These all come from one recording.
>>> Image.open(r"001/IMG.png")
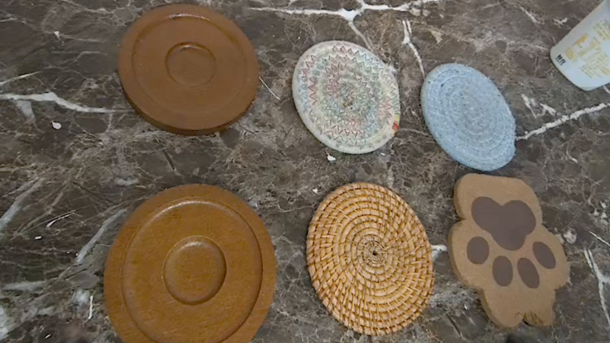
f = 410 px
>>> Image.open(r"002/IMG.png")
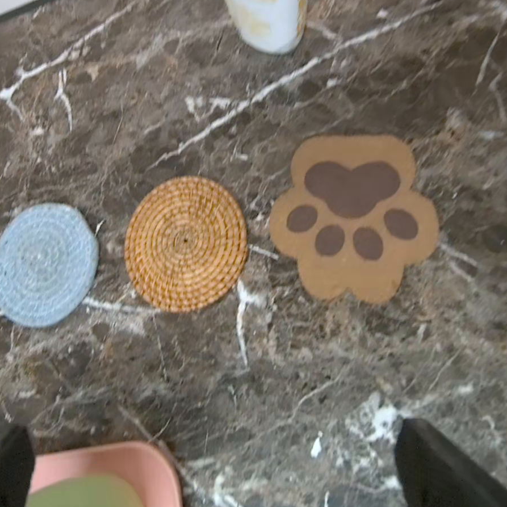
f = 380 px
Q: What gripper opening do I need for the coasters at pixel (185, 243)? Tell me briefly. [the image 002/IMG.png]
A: Around 4.1 in across.
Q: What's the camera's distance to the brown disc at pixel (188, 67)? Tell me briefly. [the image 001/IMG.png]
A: Maybe 13.1 in.
